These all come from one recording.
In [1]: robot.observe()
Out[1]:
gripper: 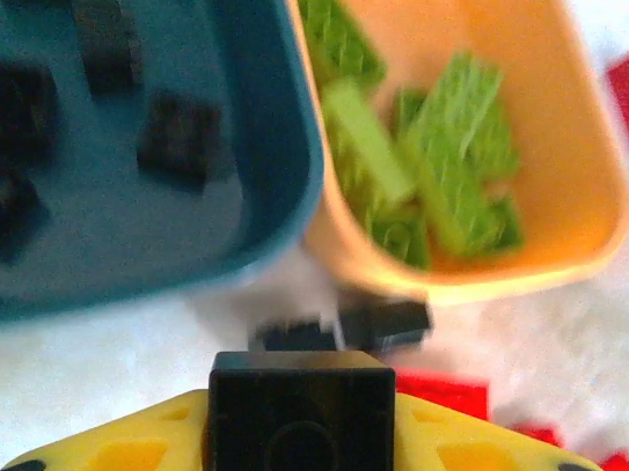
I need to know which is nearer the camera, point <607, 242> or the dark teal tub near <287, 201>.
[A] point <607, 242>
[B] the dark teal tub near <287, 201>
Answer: [B] the dark teal tub near <287, 201>
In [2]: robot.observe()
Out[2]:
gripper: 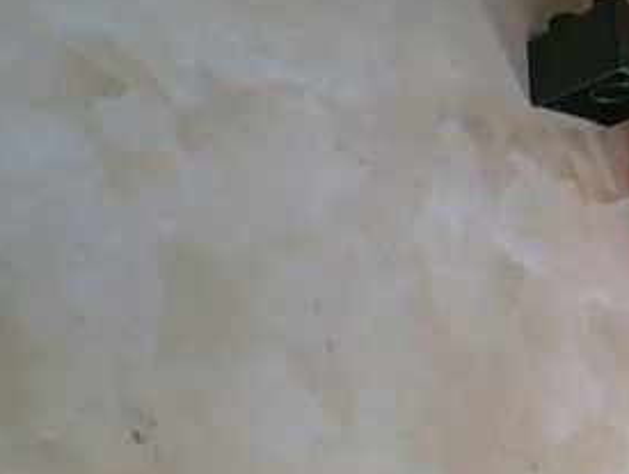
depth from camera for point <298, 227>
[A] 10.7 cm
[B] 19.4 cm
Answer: [B] 19.4 cm
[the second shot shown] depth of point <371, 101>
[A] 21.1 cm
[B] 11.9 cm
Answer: [A] 21.1 cm
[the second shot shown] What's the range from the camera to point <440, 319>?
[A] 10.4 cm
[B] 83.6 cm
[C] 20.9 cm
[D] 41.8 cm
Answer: [C] 20.9 cm
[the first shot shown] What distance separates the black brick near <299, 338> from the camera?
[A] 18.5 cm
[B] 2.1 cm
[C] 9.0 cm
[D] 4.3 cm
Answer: [A] 18.5 cm
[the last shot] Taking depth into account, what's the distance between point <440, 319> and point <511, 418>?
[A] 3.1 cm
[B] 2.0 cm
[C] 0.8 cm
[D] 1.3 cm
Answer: [A] 3.1 cm
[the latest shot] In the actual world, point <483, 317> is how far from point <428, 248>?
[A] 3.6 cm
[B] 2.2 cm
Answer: [B] 2.2 cm
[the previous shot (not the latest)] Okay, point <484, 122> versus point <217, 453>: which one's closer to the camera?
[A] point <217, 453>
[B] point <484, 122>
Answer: [A] point <217, 453>
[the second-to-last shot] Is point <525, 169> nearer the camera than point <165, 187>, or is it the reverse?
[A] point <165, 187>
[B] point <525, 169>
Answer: [A] point <165, 187>
